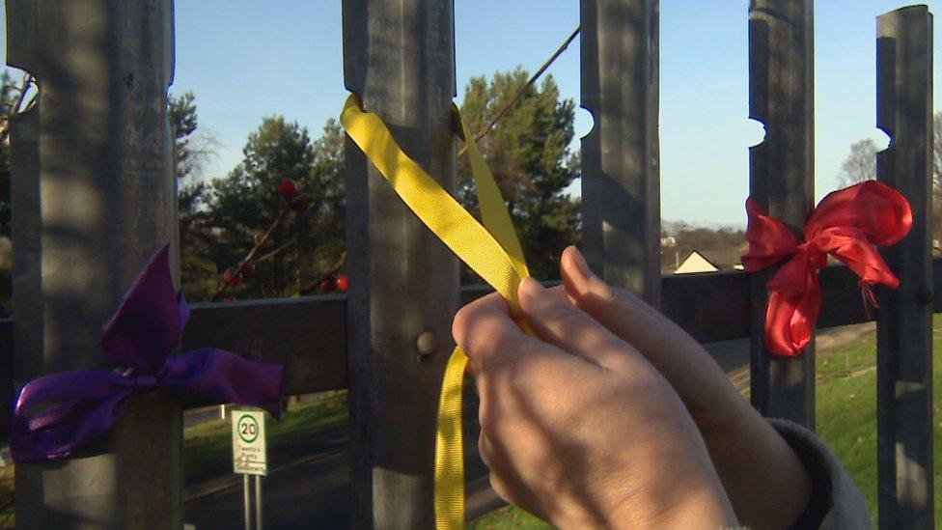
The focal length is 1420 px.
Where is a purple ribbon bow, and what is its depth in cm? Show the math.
Location: (143, 371)
Edges: (13, 421), (276, 363)
Span in the image = √((276 − 13)² + (421 − 363)²) = 269 px
True span ≈ 16.8 cm
Distance from the camera = focal length × true span ÷ span in the image = 1420 × 16.8 ÷ 269 = 88.7 cm
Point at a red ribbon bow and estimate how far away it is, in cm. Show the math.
Location: (823, 237)
Edges: (765, 314), (895, 190)
Span in the image = √((895 − 765)² + (314 − 190)²) = 180 px
True span ≈ 16.5 cm
Distance from the camera = focal length × true span ÷ span in the image = 1420 × 16.5 ÷ 180 = 130.2 cm
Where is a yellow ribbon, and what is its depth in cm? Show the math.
Location: (471, 249)
Edges: (452, 106), (463, 523)
Span in the image = √((463 − 452)² + (523 − 106)²) = 417 px
True span ≈ 24.0 cm
Distance from the camera = focal length × true span ÷ span in the image = 1420 × 24.0 ÷ 417 = 81.7 cm
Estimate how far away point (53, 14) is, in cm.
89.0
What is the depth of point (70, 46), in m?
0.890
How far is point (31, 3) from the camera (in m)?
0.890
